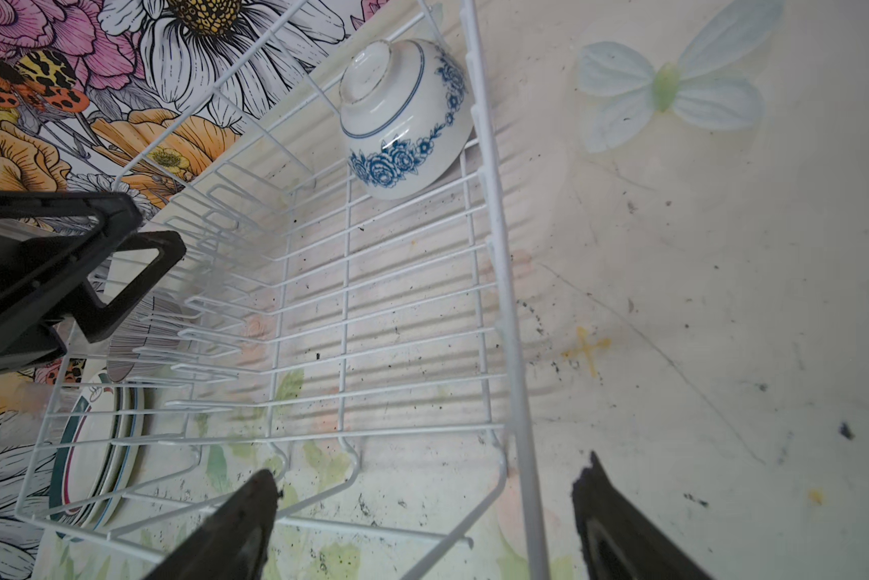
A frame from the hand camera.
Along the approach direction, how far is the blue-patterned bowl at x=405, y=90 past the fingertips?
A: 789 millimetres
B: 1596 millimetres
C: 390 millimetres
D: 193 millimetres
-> D: 193 millimetres
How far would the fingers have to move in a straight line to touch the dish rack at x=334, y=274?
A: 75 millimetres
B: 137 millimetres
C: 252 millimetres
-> C: 252 millimetres
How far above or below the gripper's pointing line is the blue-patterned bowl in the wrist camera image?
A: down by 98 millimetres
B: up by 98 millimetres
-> B: up by 98 millimetres
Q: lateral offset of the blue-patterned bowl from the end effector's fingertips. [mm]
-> Left by 9 millimetres.
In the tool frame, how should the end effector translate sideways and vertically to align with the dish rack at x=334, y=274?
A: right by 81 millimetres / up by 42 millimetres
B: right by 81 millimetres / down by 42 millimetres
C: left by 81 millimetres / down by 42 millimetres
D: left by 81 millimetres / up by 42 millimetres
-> C: left by 81 millimetres / down by 42 millimetres
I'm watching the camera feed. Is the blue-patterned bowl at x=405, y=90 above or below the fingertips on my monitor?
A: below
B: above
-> B: above
